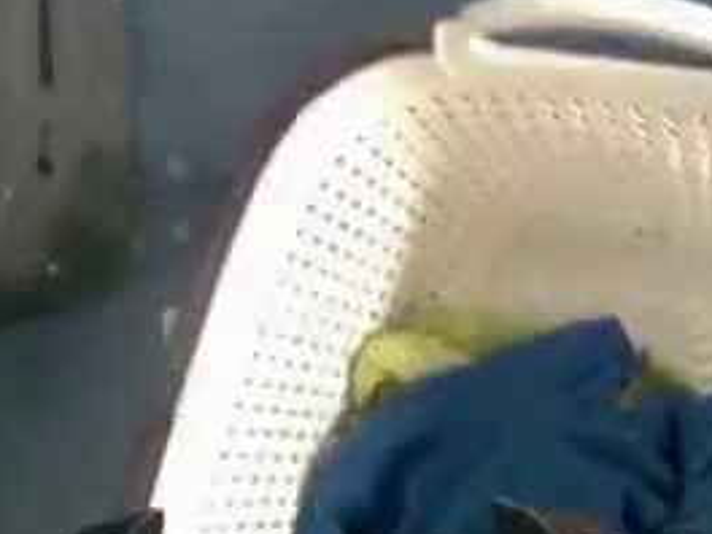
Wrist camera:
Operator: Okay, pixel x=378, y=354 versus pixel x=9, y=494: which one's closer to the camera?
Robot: pixel x=378, y=354
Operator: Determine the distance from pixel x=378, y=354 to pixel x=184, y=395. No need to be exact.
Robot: 135 mm
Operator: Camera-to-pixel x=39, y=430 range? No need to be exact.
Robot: 670 mm
